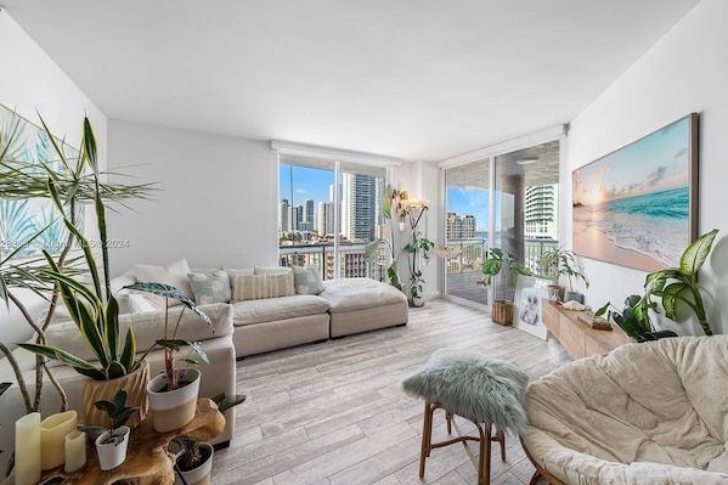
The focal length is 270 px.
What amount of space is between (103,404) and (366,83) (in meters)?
2.50

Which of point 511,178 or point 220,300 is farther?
point 511,178

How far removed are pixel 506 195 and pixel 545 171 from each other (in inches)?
23.1

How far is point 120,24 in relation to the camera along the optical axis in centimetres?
167

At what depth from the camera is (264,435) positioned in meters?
1.70

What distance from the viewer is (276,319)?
9.48 feet

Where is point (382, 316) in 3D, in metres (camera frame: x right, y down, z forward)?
(0.24, 0.95, 3.49)

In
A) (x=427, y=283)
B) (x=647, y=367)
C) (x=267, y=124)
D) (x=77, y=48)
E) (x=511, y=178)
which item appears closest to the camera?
(x=647, y=367)

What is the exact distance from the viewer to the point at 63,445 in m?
0.86

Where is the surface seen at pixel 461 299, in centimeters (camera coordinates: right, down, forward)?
(168, 100, 474)

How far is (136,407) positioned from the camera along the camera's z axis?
0.94 m

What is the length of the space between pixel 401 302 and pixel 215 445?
8.20 feet

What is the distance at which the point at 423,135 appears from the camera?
3.63 meters

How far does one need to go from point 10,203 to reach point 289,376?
83.5 inches

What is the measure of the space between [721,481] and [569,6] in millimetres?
2130

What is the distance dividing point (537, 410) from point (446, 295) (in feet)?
13.0

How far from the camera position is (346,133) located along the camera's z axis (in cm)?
350

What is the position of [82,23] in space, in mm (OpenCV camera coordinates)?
(-1700, -1317, 1660)

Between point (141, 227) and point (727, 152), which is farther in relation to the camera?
point (141, 227)

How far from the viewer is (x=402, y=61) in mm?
2015

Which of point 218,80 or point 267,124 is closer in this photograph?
point 218,80

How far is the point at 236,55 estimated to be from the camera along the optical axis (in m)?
1.95

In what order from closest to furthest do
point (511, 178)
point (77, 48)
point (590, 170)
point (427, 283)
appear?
point (77, 48)
point (590, 170)
point (511, 178)
point (427, 283)
